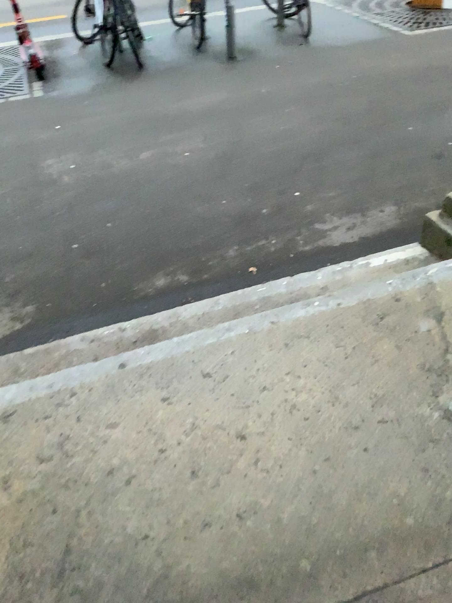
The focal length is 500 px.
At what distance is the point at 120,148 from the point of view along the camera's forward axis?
12.0 ft

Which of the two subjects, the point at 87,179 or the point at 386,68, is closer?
the point at 87,179

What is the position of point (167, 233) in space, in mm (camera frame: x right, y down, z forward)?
(-314, -336, 2705)

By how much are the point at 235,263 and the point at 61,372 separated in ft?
3.37

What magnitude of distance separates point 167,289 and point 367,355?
101 cm

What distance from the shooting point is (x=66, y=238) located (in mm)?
2729

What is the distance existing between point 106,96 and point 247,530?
433 centimetres

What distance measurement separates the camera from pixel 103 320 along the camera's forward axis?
2150 mm

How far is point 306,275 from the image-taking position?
7.46 ft

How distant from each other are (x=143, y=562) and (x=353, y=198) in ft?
7.42

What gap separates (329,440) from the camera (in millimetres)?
1417

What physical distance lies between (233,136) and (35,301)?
2042mm

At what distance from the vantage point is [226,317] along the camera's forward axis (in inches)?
81.1

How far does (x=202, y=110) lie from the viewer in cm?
416

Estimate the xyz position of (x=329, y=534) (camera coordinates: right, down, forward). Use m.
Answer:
(0.26, 0.59, 1.22)

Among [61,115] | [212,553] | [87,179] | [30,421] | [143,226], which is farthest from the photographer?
[61,115]

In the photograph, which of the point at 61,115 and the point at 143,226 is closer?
the point at 143,226

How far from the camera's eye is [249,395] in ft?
5.13

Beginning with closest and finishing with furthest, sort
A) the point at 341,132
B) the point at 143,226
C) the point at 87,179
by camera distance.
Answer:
the point at 143,226
the point at 87,179
the point at 341,132

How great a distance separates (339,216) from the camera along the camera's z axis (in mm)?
2717

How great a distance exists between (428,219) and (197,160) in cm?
169

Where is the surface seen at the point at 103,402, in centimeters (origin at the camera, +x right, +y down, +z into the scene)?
(-39, 34, 159)

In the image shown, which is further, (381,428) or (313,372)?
(313,372)
